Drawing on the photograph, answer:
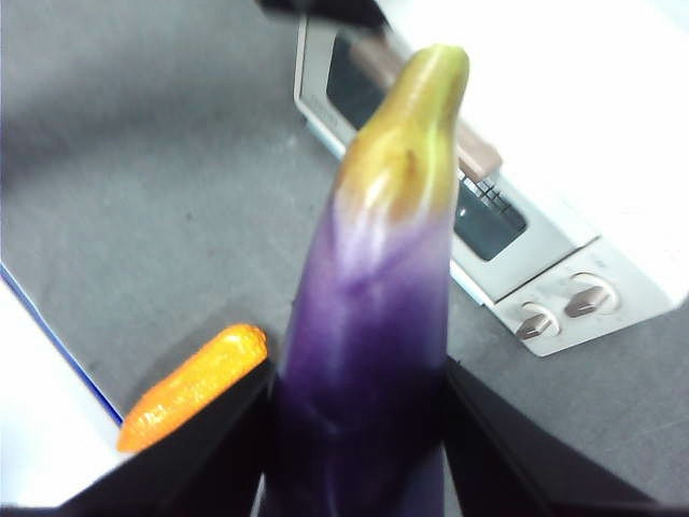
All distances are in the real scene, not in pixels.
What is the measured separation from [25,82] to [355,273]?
57.3 centimetres

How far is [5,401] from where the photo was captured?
39.6cm

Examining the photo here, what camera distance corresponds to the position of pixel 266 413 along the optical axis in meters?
0.11

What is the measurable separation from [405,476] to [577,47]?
0.38 m

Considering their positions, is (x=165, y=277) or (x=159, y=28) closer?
(x=165, y=277)

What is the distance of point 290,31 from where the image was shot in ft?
1.95

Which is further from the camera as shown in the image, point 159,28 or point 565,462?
point 159,28

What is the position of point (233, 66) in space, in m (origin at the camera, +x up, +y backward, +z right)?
(0.219, -0.560, -0.138)

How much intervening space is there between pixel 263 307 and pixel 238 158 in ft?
0.55

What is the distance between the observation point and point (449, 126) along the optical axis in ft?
0.34

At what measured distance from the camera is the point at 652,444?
1.561ft

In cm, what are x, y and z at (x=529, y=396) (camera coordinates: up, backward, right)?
(-13.6, -47.4, 17.1)

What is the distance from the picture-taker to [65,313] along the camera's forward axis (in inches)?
16.92

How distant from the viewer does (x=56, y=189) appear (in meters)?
0.47

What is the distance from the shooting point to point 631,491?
0.07 metres

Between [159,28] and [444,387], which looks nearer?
[444,387]

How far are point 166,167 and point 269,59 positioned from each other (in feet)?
0.60

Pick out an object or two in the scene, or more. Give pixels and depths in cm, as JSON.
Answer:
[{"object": "eggplant", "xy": [371, 323], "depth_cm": 8.9}]
